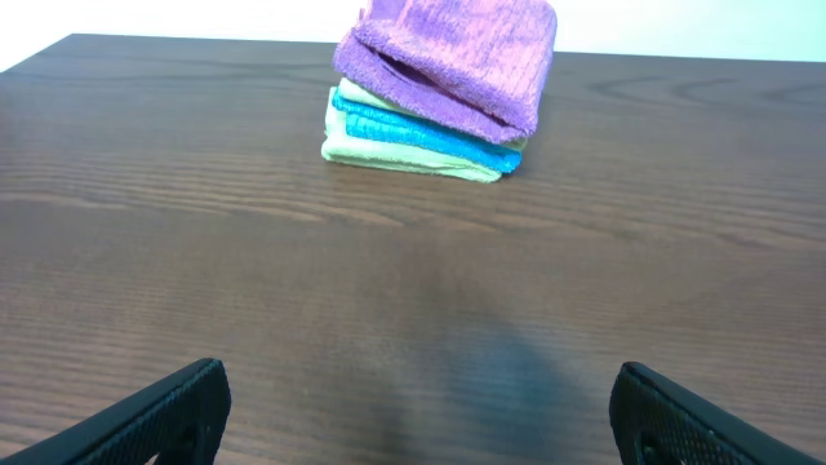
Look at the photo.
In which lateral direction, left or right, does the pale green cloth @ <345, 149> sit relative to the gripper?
That's left.

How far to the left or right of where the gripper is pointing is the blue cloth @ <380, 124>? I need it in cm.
About 2.9cm left.

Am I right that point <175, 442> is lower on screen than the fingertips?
Yes.

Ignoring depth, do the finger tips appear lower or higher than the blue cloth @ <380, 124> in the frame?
In the frame, the finger tips appear lower than the blue cloth @ <380, 124>.

